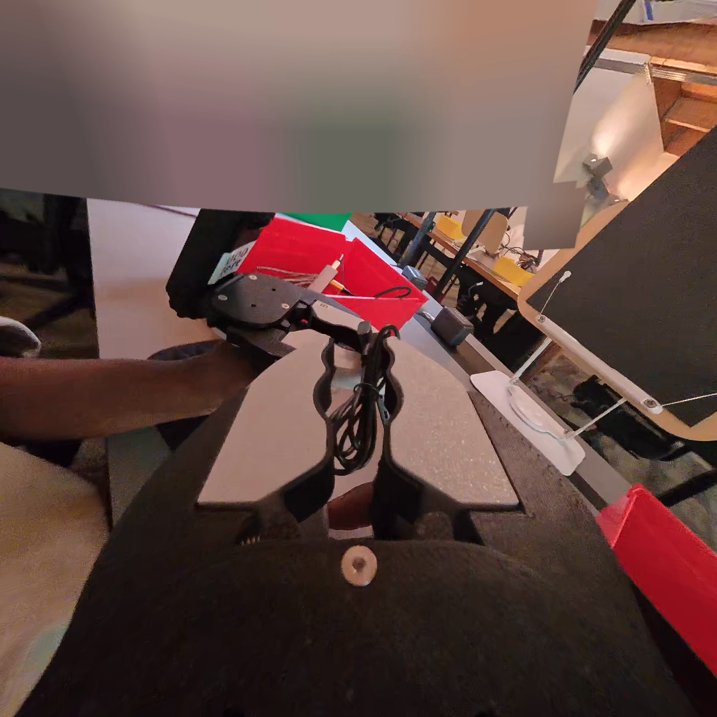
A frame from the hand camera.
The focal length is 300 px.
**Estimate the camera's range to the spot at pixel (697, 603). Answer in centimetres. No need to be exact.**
Close to 31 centimetres.

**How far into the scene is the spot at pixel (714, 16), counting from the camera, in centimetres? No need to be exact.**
Maybe 211 centimetres.

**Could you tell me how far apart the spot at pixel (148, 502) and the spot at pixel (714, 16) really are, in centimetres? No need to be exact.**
The distance is about 406 centimetres.

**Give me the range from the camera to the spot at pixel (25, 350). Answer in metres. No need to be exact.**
Maybe 0.24 metres.

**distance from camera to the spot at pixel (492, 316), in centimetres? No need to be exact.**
245 centimetres.

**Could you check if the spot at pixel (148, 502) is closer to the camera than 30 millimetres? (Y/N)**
N

